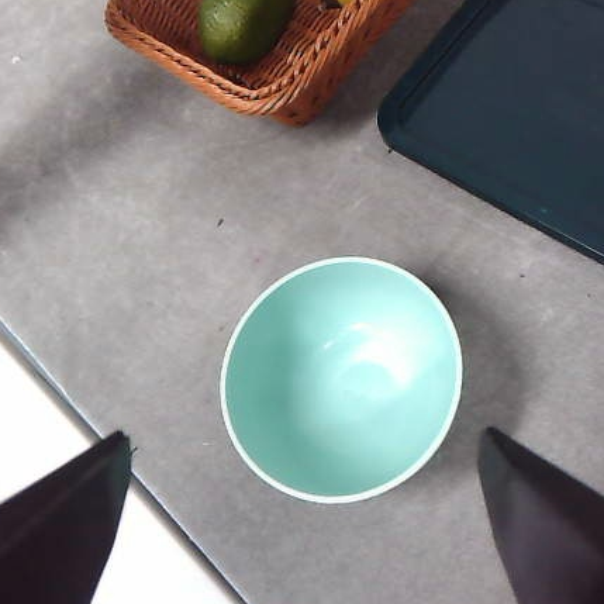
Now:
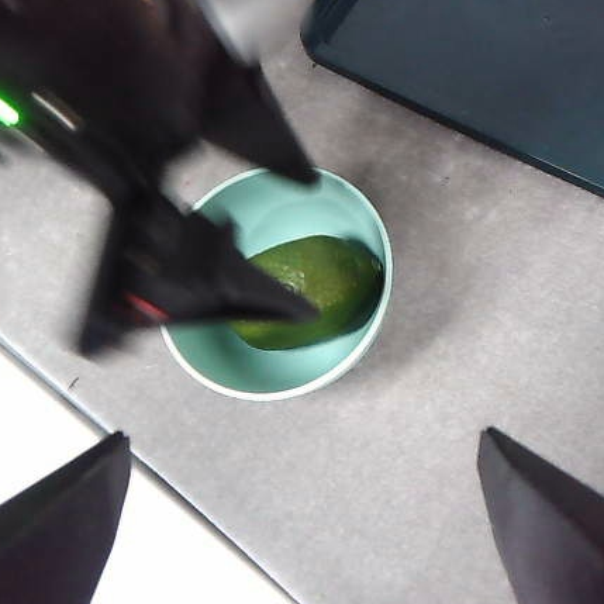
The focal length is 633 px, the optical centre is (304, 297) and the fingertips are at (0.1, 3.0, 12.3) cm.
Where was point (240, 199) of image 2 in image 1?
[307, 289]
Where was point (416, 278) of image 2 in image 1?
[485, 378]
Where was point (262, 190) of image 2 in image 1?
[329, 281]
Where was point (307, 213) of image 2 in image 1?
[373, 307]
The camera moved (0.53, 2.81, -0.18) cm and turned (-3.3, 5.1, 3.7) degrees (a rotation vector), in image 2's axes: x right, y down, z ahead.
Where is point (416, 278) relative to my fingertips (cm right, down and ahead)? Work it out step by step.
In image 1: (485, 378)
Lens distortion: small
Corrected for the turn = (485, 378) rotated by (3.3, -5.1, -3.7) degrees = (428, 330)
Parallax in y = 330 − 278 = 52 px
Pixels from centre = 330 − 297 = 33 px
Depth = (focal length × move down − pixels from centre × move ahead) ÷ parallax = (633 × 2.81 − 33 × (-0.18)) ÷ 52 = (1778.73 − (-5.94)) ÷ 52 = 1784.67 ÷ 52 = 34.3 cm
Right of the camera = (x − centre x) × depth ÷ focal length = (416 − 304) × 34.3 ÷ 633 = 6.1 cm
Down from the camera = (y − centre y) × depth ÷ focal length = (278 − 297) × 34.3 ÷ 633 = -1.0 cm
From the fingertips = (right, down, depth) − fingertips = (6.1, -1.0, 34.3) − (0.1, 3.0, 12.3) = (6.0, -4.0, 22.0) cm
If I closed now, would that point be between the fingertips? no
